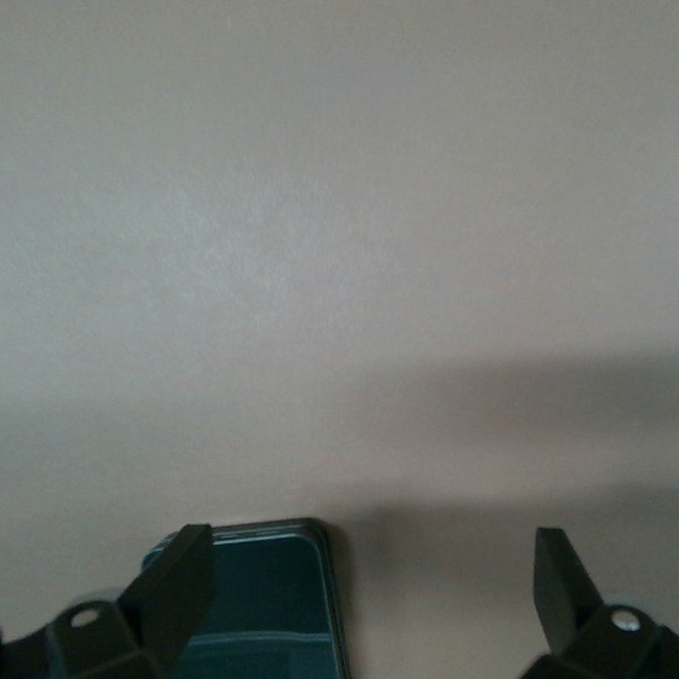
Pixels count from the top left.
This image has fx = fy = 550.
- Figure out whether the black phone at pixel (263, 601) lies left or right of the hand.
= left
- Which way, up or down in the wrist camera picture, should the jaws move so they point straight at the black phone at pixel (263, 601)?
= down
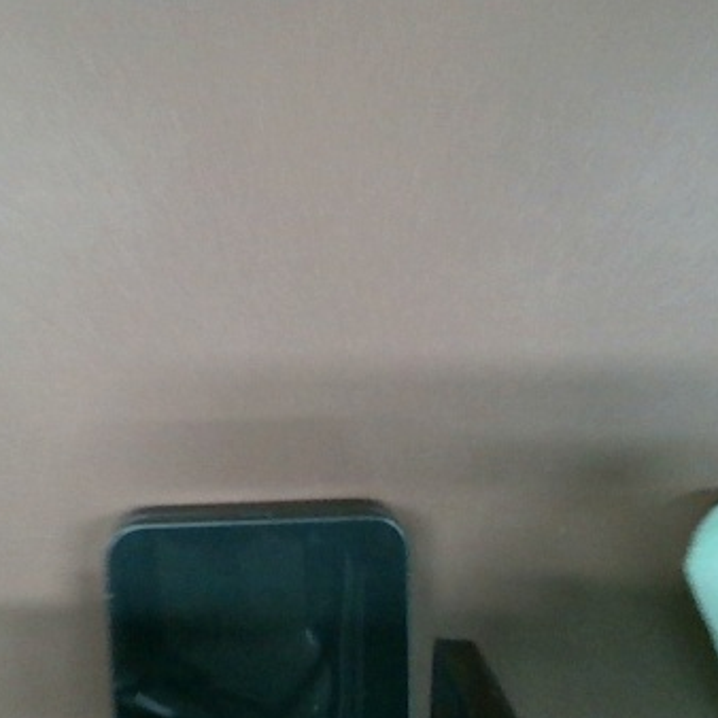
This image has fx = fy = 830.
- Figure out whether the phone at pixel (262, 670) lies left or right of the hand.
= right
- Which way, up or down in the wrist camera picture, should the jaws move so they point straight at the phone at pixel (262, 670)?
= down
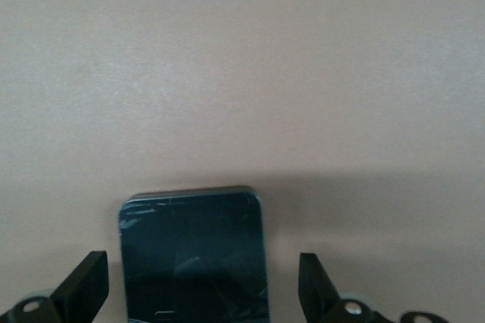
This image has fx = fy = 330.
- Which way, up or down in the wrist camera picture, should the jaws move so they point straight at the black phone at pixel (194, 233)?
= up
